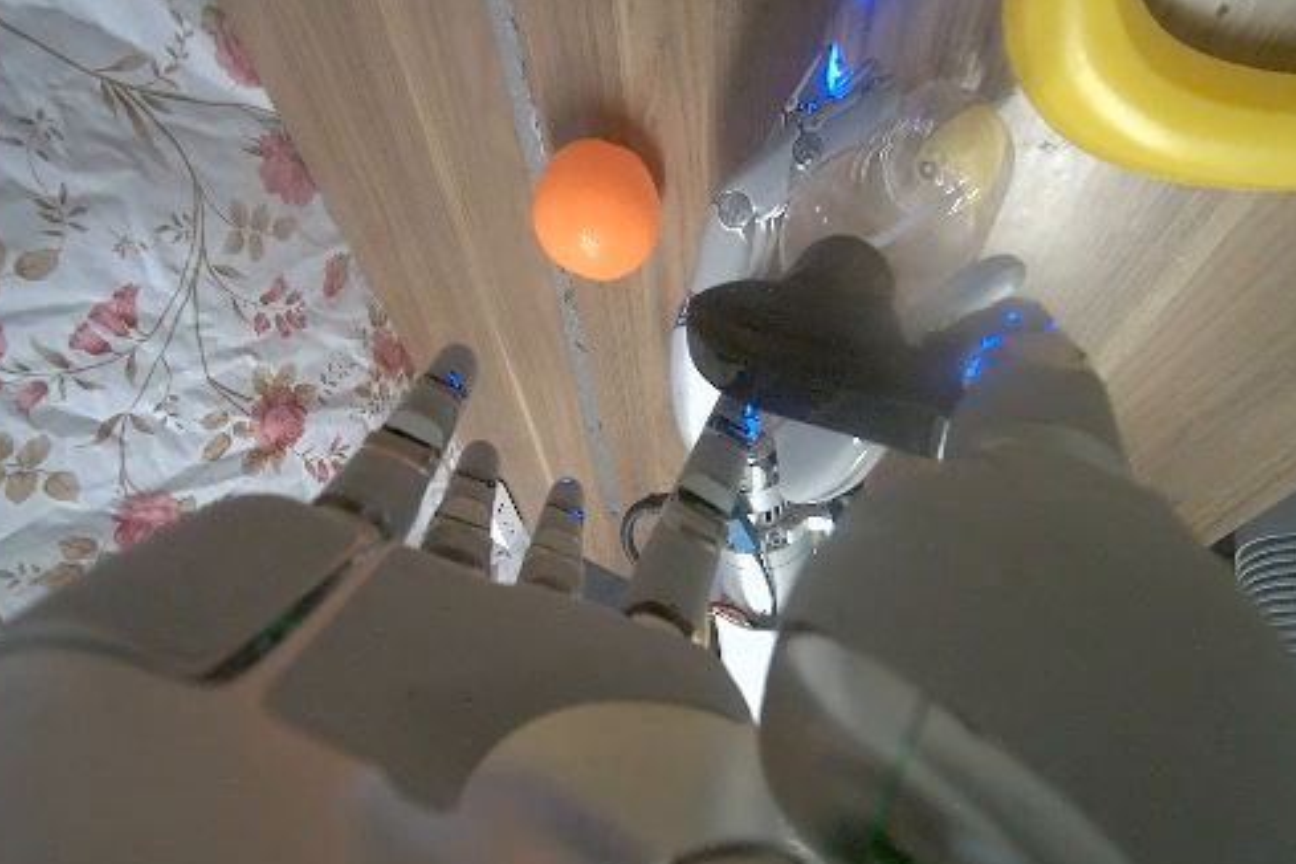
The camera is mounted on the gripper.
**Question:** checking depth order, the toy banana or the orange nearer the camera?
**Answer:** toy banana

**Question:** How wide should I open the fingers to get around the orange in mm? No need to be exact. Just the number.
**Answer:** 73

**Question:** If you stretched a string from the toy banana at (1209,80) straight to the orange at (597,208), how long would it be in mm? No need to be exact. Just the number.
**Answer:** 245

